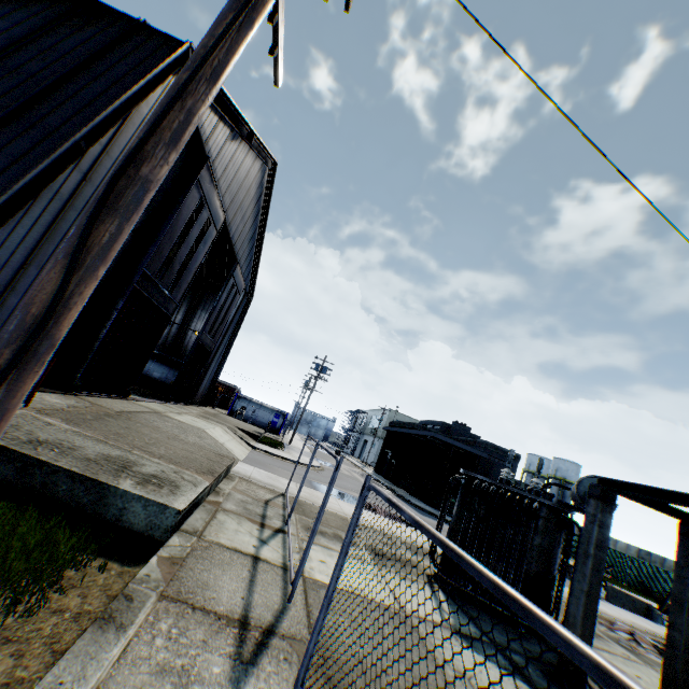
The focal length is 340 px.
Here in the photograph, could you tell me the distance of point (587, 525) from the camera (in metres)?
6.67

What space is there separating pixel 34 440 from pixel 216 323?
65.2ft

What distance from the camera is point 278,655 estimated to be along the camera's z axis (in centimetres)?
395

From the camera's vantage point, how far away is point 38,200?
8062mm

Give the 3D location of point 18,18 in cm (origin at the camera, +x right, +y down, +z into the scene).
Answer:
(-852, -852, 902)

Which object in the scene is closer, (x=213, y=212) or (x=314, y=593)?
(x=314, y=593)

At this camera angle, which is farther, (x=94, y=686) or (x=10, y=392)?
(x=94, y=686)

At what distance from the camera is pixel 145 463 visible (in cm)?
736

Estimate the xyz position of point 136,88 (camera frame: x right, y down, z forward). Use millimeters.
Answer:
(-5433, -6668, 8984)

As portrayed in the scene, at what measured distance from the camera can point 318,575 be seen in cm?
652

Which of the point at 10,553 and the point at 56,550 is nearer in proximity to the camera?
the point at 10,553

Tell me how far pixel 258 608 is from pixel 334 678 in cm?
132

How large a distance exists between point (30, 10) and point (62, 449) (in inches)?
463

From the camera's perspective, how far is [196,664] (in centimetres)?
336

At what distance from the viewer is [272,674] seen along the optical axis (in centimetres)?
362

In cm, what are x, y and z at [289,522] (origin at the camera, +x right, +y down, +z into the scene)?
(-135, 433, 838)

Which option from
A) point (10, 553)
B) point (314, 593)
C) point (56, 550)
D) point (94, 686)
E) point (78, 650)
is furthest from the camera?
point (314, 593)

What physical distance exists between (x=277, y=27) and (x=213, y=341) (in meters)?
25.1

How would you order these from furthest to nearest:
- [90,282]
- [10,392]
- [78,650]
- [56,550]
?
1. [56,550]
2. [78,650]
3. [90,282]
4. [10,392]

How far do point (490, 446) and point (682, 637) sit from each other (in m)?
26.9

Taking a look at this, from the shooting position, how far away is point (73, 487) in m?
5.42

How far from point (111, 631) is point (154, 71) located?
12.2 metres

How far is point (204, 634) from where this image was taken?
3803 mm
